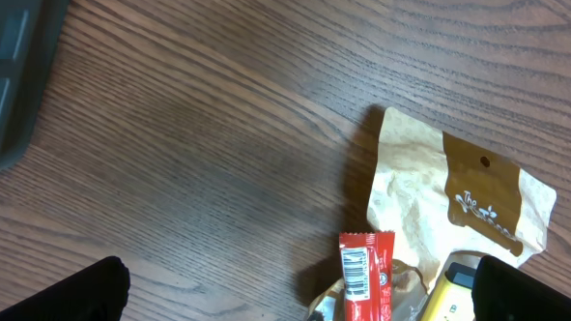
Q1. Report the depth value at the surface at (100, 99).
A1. 211 millimetres

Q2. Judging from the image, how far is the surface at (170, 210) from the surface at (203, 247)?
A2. 37 millimetres

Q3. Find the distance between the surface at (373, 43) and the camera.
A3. 205 millimetres

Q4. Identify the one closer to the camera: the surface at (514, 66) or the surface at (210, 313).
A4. the surface at (514, 66)

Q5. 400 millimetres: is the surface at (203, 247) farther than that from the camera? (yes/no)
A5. no

